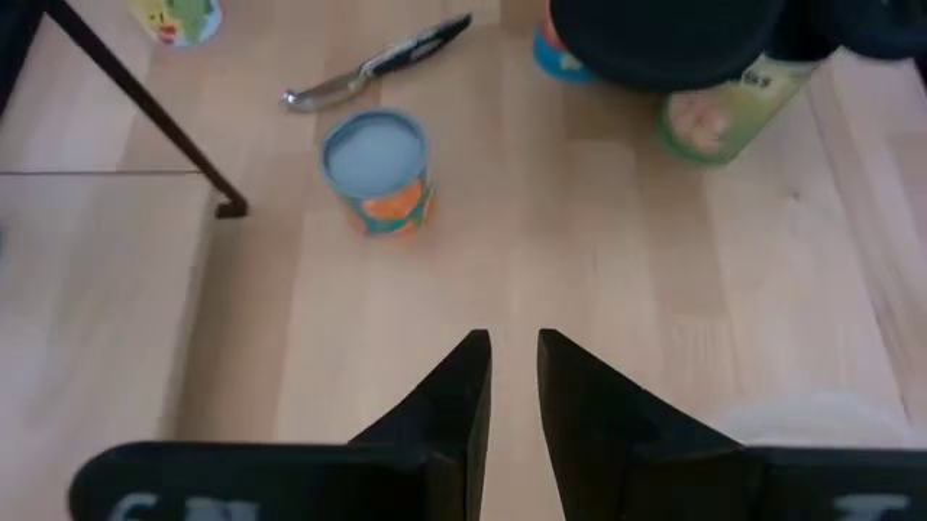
1. Along the tool's pointing axis, how far past the tip is the can seen at 374,145?
19.6 centimeters
2. Are my fingertips within 15 centimeters of the yellow-green label seen at 716,116?
no
3. For the next grasp on the can seen at 374,145, shift left or shift right?
left
4. As seen by the hand camera, should the hand move up or down to line up on the can seen at 374,145?
up
